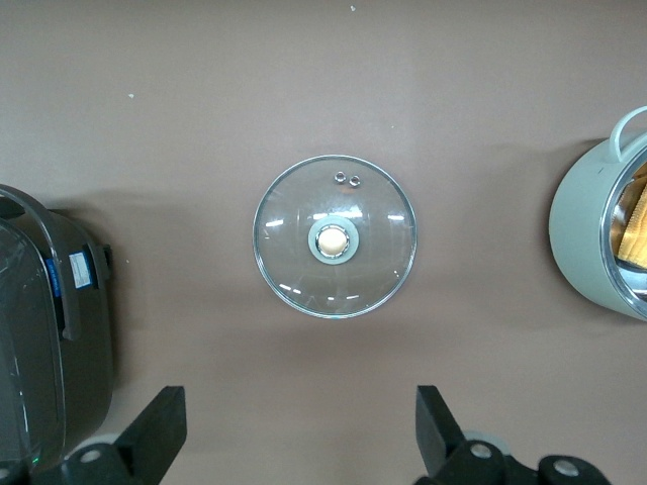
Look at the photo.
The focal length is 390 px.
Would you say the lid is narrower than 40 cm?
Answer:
yes
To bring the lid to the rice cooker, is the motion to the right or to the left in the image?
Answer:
left
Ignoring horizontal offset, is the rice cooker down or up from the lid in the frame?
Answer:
down
